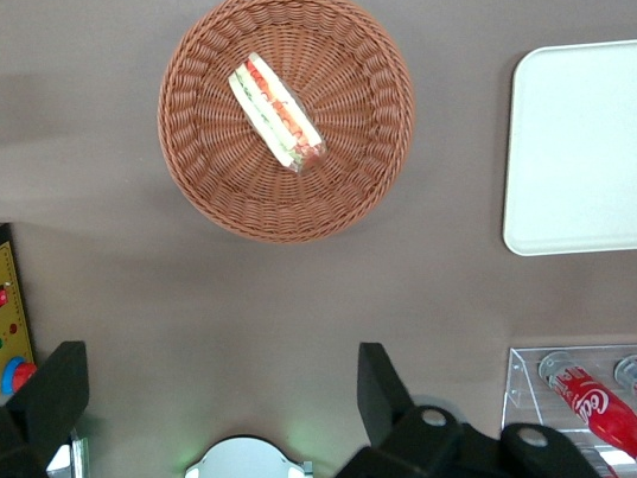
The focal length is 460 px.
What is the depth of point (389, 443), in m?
0.095
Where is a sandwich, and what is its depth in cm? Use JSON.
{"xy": [275, 113], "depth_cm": 48.6}
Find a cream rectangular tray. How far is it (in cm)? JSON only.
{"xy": [578, 148], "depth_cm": 57.9}
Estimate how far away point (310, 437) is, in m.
0.714
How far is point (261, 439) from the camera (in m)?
0.701
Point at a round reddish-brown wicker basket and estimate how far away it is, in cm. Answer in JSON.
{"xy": [199, 148], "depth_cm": 58.0}
